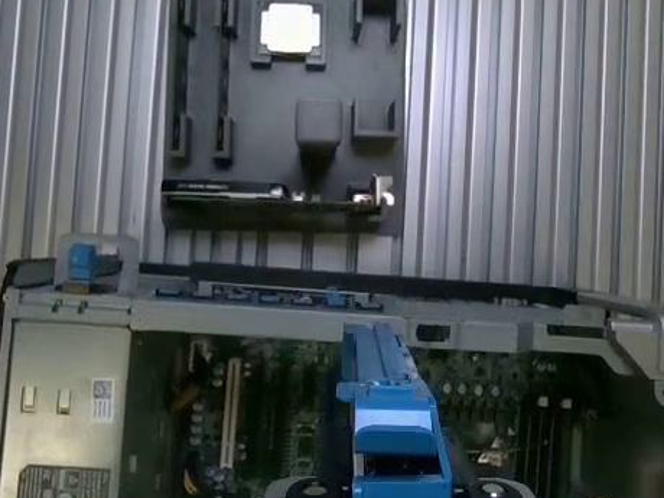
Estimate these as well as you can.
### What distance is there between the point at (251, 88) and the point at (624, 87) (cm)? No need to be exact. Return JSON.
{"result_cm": 34}

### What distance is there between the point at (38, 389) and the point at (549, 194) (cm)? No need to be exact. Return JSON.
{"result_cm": 42}

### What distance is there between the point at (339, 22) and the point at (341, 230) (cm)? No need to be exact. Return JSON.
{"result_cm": 18}

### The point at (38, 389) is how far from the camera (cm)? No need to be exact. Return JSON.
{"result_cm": 33}

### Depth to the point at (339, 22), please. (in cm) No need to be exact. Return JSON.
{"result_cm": 49}

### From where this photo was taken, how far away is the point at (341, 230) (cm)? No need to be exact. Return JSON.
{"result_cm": 49}

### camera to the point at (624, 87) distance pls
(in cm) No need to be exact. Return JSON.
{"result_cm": 50}

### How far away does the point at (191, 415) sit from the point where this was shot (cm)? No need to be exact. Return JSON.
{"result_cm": 47}

